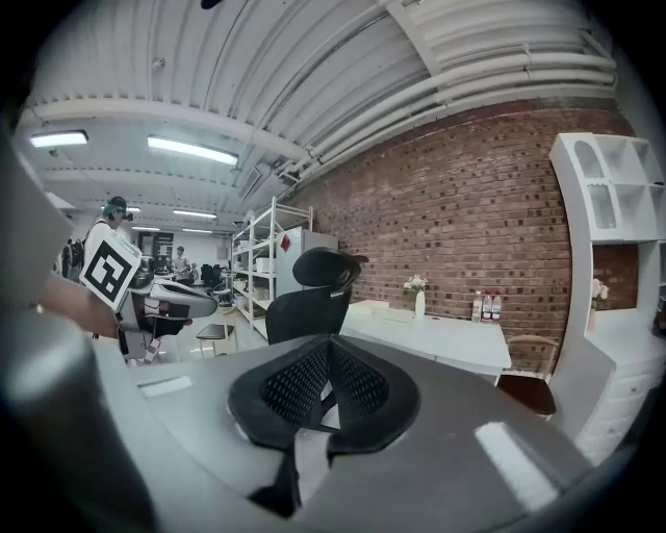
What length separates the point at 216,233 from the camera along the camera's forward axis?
4.85m

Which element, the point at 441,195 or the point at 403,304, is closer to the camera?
the point at 441,195

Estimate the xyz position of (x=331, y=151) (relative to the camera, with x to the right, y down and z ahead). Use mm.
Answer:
(-1, -1328, 1725)

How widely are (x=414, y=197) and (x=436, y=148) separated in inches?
20.80

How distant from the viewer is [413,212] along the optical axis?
1.31 metres

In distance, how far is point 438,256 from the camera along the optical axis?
3.776 ft

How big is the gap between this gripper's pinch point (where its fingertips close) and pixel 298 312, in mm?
431

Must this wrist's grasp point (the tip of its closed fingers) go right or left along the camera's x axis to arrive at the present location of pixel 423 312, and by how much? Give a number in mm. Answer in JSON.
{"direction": "right", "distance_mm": 740}

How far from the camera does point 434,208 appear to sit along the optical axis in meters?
1.17

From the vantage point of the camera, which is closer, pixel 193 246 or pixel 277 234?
pixel 277 234

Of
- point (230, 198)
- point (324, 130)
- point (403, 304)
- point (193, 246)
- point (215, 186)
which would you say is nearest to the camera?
point (403, 304)

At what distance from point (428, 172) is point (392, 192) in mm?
388

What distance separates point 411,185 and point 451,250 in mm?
695

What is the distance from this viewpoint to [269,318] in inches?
17.42

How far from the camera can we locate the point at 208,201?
11.919 feet

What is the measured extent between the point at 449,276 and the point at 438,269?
103mm

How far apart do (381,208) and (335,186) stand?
830 millimetres

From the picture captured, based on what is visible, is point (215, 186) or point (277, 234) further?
point (215, 186)

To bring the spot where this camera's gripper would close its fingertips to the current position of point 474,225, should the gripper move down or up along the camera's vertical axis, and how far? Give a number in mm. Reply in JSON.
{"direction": "up", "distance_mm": 310}

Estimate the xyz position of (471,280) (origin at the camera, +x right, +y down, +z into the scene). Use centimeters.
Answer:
(106.1, 16.3, 95.4)

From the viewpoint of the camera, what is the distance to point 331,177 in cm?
213.0

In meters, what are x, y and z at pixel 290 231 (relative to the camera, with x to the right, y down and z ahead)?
(-0.426, -0.287, 1.605)

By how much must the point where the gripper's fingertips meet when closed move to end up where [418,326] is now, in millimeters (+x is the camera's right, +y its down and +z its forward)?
(617, 418, 863)

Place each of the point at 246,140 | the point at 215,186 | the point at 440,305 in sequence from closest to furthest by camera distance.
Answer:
the point at 440,305, the point at 246,140, the point at 215,186

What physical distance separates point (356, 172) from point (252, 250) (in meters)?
2.04

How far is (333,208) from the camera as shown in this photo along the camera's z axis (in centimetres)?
207.5

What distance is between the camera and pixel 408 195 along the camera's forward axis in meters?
1.34
